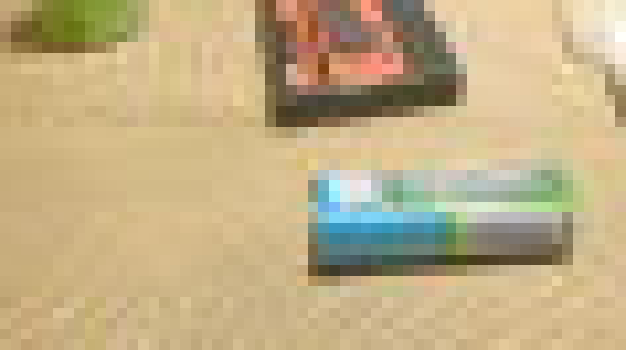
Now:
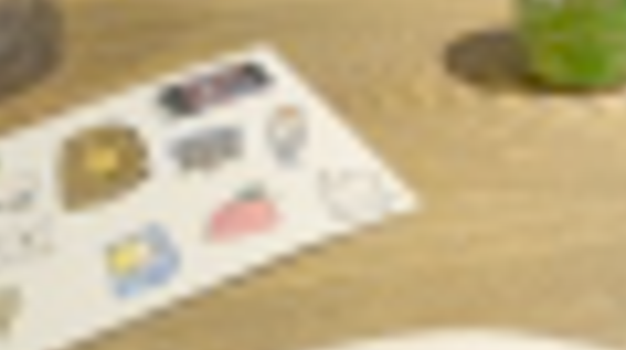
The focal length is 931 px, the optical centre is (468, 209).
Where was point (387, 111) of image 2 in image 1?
out of view
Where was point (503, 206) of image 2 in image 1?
out of view
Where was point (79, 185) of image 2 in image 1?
out of view
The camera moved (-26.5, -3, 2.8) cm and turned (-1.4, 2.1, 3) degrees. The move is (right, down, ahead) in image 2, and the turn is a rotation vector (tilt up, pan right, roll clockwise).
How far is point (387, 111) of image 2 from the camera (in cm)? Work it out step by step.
In image 1: out of view, so can't triangulate
Depth ≈ 39.0 cm
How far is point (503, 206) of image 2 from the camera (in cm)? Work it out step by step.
In image 1: out of view, so can't triangulate
Depth ≈ 33.6 cm
